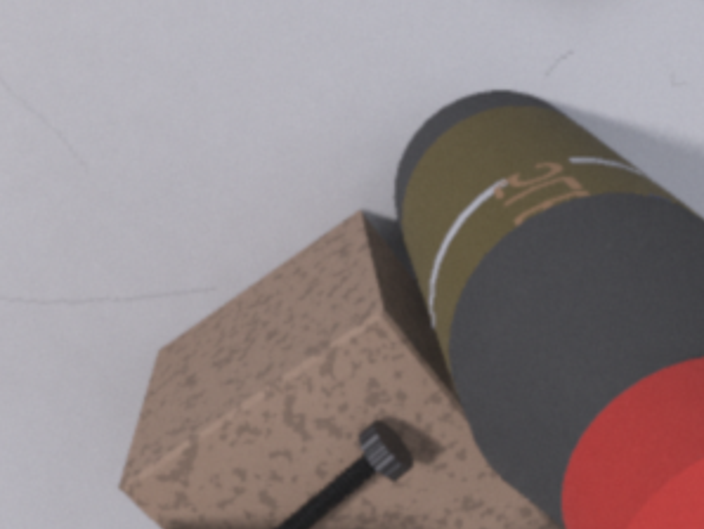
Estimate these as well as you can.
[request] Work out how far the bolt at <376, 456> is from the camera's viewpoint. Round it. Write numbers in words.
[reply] Thirteen centimetres
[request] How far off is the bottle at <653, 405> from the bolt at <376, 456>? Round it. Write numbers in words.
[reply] Six centimetres
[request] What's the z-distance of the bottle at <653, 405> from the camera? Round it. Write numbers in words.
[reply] Eight centimetres
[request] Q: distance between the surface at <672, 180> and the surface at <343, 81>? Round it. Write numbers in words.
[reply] Seven centimetres
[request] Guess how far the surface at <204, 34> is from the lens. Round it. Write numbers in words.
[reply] Sixteen centimetres
